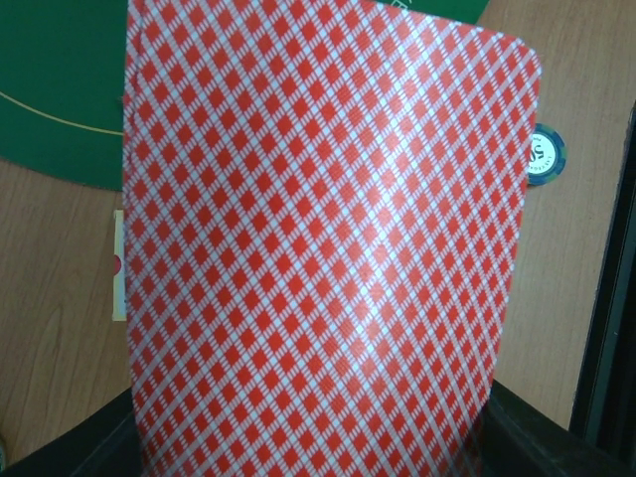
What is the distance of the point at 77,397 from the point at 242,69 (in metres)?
0.26

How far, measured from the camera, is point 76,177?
246mm

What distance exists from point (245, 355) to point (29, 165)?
26.6cm

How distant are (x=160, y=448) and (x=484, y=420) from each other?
0.06 m

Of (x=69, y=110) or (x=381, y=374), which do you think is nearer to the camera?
(x=381, y=374)

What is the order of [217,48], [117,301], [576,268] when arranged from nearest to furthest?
[217,48] → [117,301] → [576,268]

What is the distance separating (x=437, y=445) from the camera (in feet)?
0.21

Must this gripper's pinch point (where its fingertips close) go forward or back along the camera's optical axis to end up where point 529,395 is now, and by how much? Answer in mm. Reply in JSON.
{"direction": "forward", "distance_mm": 141}

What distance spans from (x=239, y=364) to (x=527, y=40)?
0.29 metres

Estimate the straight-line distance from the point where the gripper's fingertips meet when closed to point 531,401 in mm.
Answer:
204

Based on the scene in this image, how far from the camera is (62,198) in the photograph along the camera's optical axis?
248 mm

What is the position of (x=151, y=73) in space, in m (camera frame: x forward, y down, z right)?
(0.054, -0.023, -0.023)

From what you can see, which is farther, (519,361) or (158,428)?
(519,361)

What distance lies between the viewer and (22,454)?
0.776 feet

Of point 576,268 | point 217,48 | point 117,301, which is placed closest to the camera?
point 217,48

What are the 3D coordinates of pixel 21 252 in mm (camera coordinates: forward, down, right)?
(246, 8, -187)

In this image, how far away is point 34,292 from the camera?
24.4cm

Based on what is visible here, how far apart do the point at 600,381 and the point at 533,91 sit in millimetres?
278

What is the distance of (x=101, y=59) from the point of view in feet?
0.83

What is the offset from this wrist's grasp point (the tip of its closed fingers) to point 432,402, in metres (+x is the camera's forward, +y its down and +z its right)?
(-0.033, -0.008, 0.018)

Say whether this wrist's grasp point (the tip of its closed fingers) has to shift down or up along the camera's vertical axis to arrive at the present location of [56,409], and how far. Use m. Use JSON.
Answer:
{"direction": "down", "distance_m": 0.071}

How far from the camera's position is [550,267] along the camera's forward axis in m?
0.24

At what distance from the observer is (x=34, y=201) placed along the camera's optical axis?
0.814ft

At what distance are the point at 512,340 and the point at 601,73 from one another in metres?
0.18

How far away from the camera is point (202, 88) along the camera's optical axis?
0.175 feet

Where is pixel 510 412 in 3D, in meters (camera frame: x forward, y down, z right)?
(0.064, 0.029, 0.033)
